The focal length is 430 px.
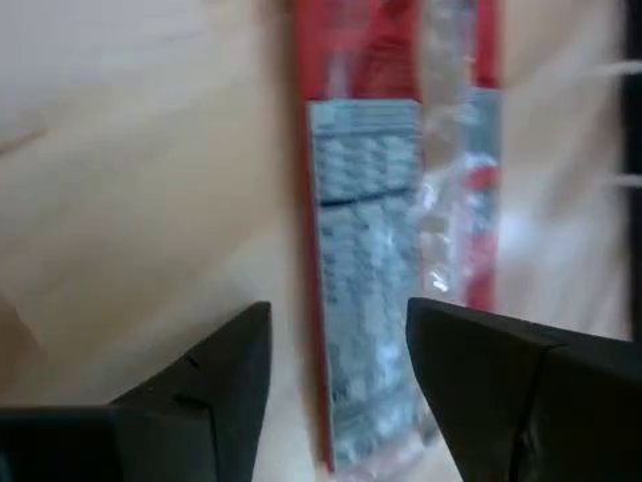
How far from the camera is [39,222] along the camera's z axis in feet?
0.297

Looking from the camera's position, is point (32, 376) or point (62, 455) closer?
point (62, 455)

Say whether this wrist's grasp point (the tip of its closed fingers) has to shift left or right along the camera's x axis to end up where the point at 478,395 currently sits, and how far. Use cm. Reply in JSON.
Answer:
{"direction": "right", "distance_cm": 2.2}

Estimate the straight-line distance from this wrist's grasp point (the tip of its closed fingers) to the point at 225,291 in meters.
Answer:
0.040

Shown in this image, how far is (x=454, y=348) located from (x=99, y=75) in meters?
0.099

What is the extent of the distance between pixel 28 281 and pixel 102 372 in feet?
0.093

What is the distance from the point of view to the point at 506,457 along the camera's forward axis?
0.065m

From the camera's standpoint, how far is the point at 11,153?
86 mm

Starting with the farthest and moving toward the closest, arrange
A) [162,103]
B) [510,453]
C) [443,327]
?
1. [162,103]
2. [443,327]
3. [510,453]

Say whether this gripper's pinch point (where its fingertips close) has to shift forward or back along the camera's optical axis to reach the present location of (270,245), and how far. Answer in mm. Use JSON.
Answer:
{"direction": "forward", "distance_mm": 37}

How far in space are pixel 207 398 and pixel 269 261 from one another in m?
0.088

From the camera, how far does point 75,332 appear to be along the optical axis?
0.097 m

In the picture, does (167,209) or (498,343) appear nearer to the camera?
(498,343)

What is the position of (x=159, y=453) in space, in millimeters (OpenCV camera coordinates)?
(-16, 21, 42)

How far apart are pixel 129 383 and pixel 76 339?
18mm

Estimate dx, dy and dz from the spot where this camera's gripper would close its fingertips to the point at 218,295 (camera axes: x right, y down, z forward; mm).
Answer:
(-35, -4, 20)

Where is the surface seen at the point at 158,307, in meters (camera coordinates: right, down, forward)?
(-0.044, 0.018, 0.114)

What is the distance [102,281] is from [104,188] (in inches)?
0.89

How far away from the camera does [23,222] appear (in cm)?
8.8

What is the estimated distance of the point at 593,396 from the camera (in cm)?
6.0

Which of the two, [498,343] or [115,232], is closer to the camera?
[498,343]

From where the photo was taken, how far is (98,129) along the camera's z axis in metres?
0.100

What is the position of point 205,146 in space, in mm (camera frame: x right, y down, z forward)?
(-34, -27, 125)

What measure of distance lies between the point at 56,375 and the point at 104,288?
2.2cm

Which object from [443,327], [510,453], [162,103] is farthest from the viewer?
[162,103]

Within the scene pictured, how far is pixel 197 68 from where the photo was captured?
0.122 metres

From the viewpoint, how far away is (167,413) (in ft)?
0.177
